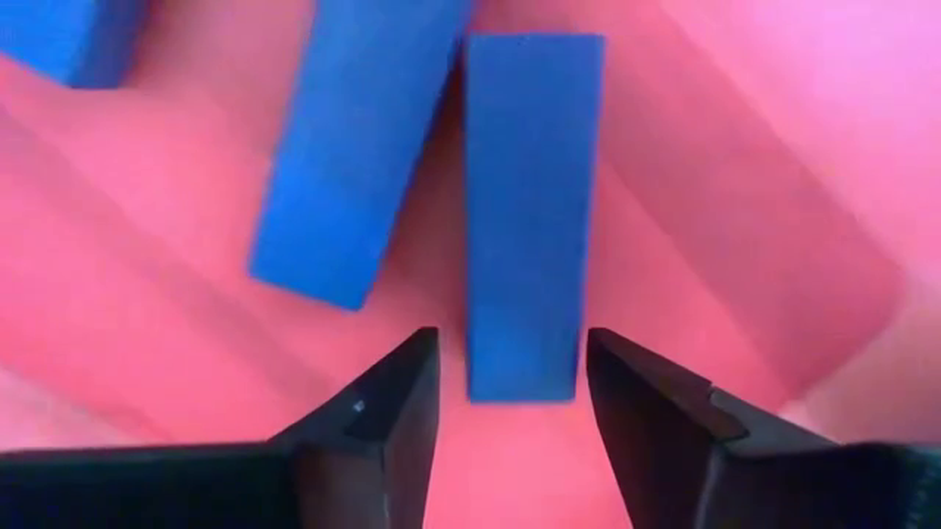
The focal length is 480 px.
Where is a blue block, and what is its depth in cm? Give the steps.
Location: (531, 206)
Opposite edges: (534, 34), (534, 401)
Span in the image = 401 − 34 = 367 px
Real span ≈ 7.4 cm
Distance from the camera = focal length × real span / span in the image = 480 × 7.4 / 367 = 9.7 cm
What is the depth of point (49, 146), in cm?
10.3
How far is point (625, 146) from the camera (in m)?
0.10
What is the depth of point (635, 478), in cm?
8.3
